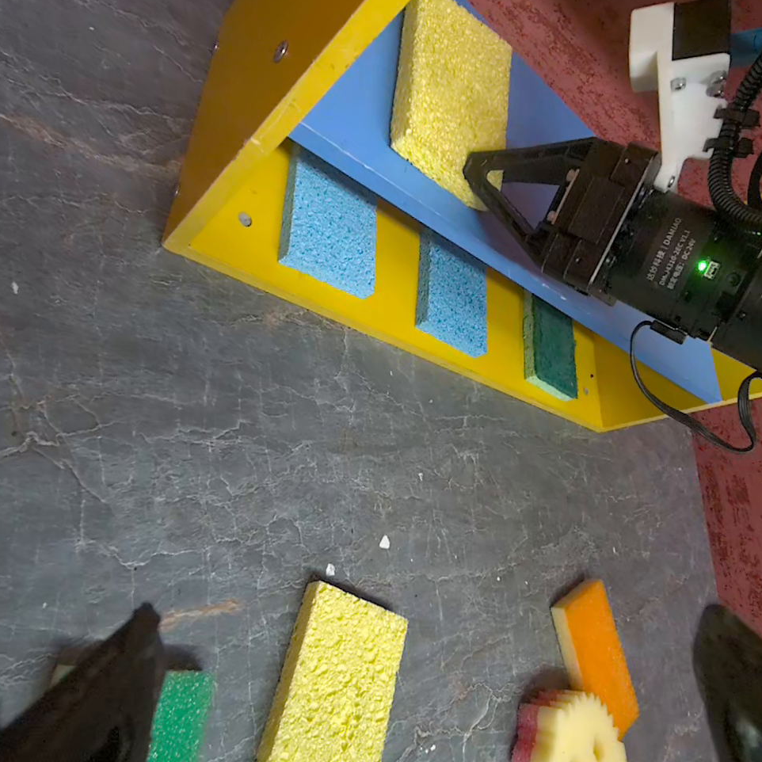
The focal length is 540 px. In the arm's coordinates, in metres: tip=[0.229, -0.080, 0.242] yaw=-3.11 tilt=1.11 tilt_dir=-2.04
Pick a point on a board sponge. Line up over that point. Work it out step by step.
Board sponge: at (326, 725)
Where the gripper would land: (72, 622)
Error right in the picture ~ 0.133 m
Error up in the picture ~ -0.052 m
Picture right, in the arm's axes = (cos(yaw), sin(yaw)) = (cos(-3.11), sin(-3.11)) = (-1.000, -0.032)
Picture up, in the arm's axes = (-sin(yaw), cos(yaw)) = (0.032, -1.000)
Move = error right * picture right + error up * picture up = 0.133 * (-1.000, -0.032) + (-0.052) * (0.032, -1.000) = (-0.135, 0.048) m
Target = tip + move = (0.229, -0.080) + (-0.135, 0.048) = (0.094, -0.032) m
Distance to move = sqrt((-0.135)**2 + 0.048**2) = 0.143 m
Already lined up (within 0.02 m)? 0.143 >= 0.02, so no
